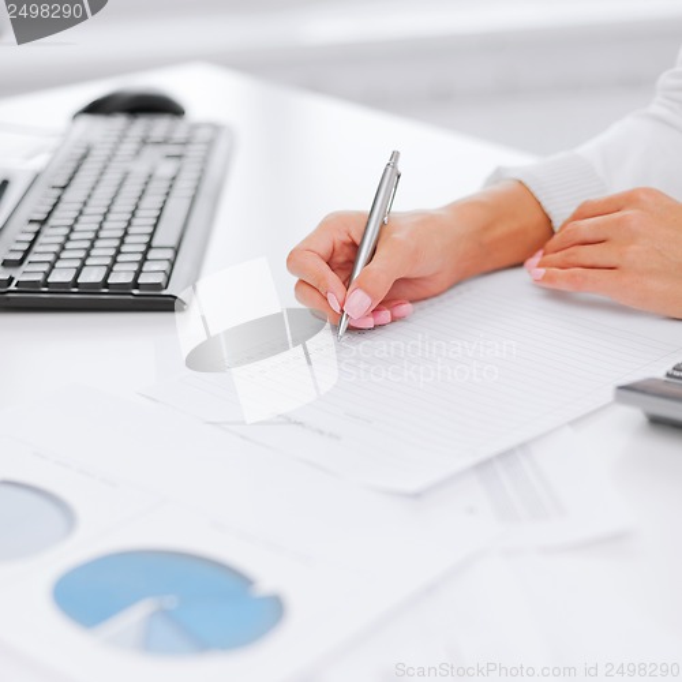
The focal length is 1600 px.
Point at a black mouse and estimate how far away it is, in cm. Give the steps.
Location: (134, 104)
Edges: (77, 112), (179, 104)
Span in pixels = sqrt((179 - 77)^2 + (112 - 104)^2) = 102 px
True span: about 9.9 cm
Depth = focal length * true span / span in pixels = 1600 * 9.9 / 102 = 155.3 cm
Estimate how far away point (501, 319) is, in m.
1.062
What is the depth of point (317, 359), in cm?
100.2
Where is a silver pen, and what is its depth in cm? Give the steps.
Location: (374, 225)
Edges: (337, 338), (398, 152)
Span in pixels = sqrt((398 - 337)^2 + (338 - 152)^2) = 196 px
True span: about 13.2 cm
Depth = focal length * true span / span in pixels = 1600 * 13.2 / 196 = 107.8 cm
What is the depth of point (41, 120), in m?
1.536
